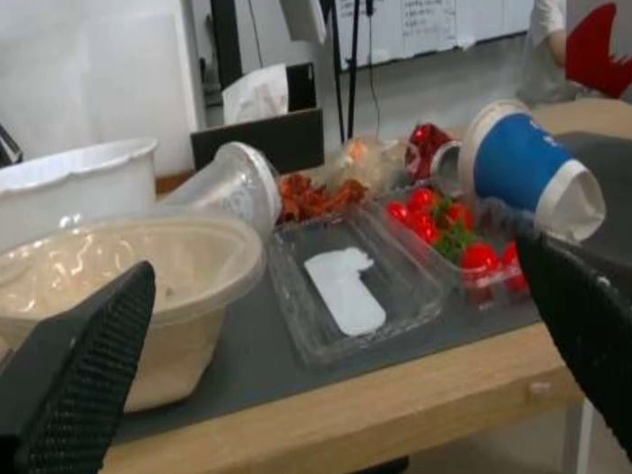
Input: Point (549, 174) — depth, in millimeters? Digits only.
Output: 362
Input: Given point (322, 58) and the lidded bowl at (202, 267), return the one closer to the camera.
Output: lidded bowl at (202, 267)
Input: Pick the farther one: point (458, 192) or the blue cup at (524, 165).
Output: point (458, 192)
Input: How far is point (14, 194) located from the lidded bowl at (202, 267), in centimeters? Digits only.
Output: 21.5
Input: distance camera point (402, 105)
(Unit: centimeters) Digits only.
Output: 303.5
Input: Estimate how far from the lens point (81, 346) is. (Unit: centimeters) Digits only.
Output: 8.3
